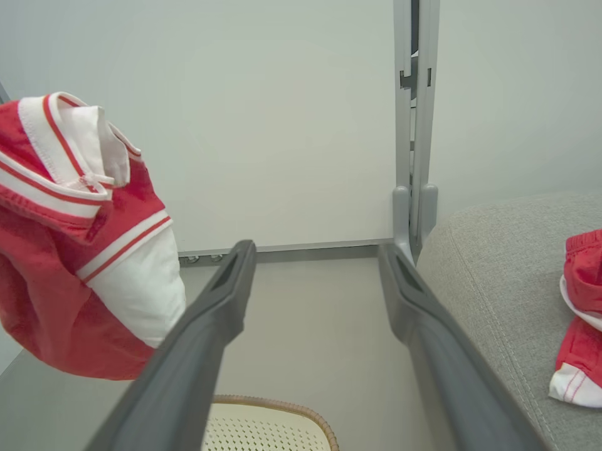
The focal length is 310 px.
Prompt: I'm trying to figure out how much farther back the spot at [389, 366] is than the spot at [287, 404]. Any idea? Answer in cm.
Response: 18.0 centimetres.

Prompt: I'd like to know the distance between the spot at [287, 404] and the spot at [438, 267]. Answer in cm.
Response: 29.4 centimetres.

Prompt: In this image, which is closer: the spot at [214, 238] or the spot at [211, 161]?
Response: The spot at [211, 161].

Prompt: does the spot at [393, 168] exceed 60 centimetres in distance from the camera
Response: Yes.

